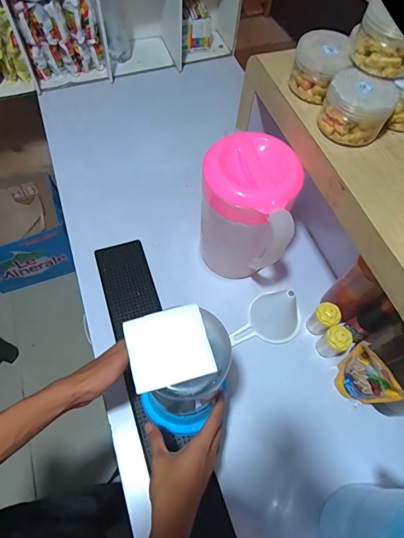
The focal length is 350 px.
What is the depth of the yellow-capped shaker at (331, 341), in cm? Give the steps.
Endpoints: (321, 356), (348, 329)
Physical size ≈ 6.9 cm
Size in the image = sqrt((348 - 321)^2 + (356 - 329)^2) = 38 px
Distance = focal length * physical size / size in the image = 350 * 6.9 / 38 = 63.6 cm
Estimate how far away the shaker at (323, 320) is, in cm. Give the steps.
Endpoints: (306, 328), (338, 307)
Physical size ≈ 7.1 cm
Size in the image = sqrt((338 - 306)^2 + (328 - 307)^2) = 38 px
Distance = focal length * physical size / size in the image = 350 * 7.1 / 38 = 65.4 cm
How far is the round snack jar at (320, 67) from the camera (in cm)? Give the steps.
Endpoints: (319, 29), (319, 104)
Physical size ≈ 11.2 cm
Size in the image = 104 - 29 = 75 px
Distance = focal length * physical size / size in the image = 350 * 11.2 / 75 = 52.3 cm
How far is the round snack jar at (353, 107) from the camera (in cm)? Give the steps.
Endpoints: (369, 76), (343, 146)
Physical size ≈ 10.4 cm
Size in the image = sqrt((369 - 343)^2 + (146 - 76)^2) = 75 px
Distance = focal length * physical size / size in the image = 350 * 10.4 / 75 = 48.5 cm
